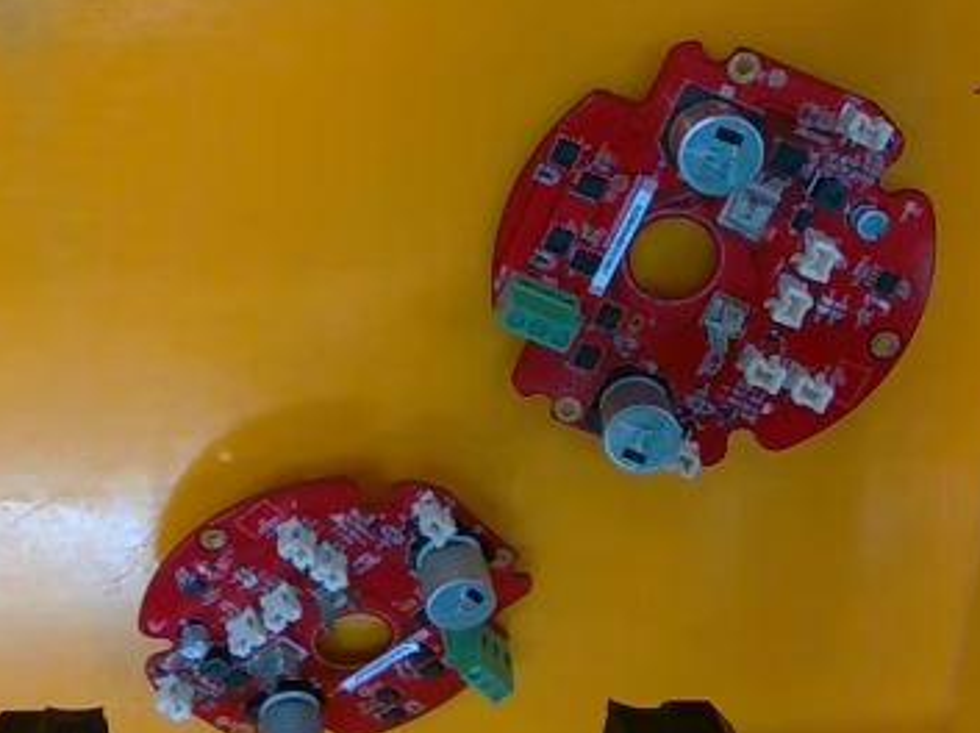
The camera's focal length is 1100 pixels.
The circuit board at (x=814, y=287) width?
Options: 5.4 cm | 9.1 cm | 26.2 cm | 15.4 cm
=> 9.1 cm
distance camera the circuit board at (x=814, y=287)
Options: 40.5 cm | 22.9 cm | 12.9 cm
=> 22.9 cm
